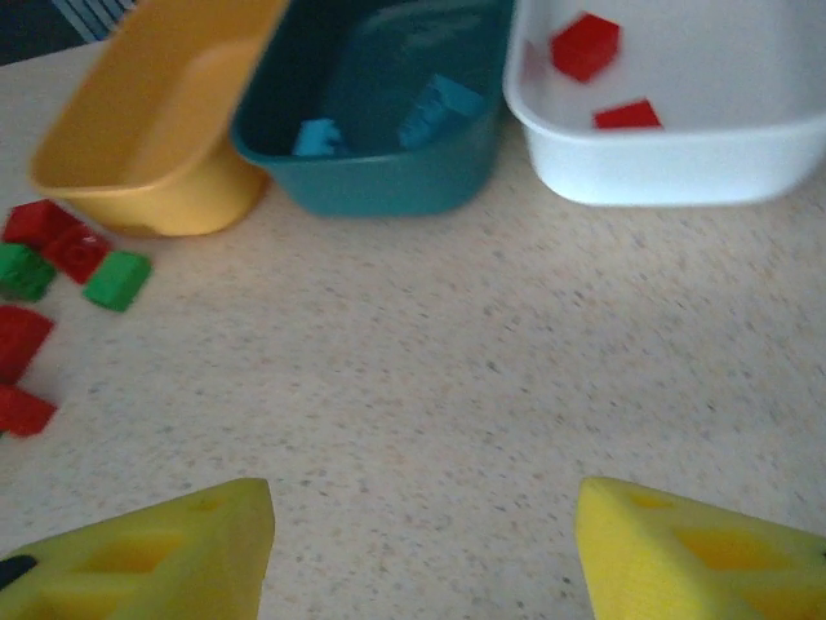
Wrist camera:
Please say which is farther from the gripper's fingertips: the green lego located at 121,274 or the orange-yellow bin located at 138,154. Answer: The orange-yellow bin.
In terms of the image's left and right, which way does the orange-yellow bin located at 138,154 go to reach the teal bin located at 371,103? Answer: Right.
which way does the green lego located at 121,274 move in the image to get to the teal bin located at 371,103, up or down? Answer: Up.
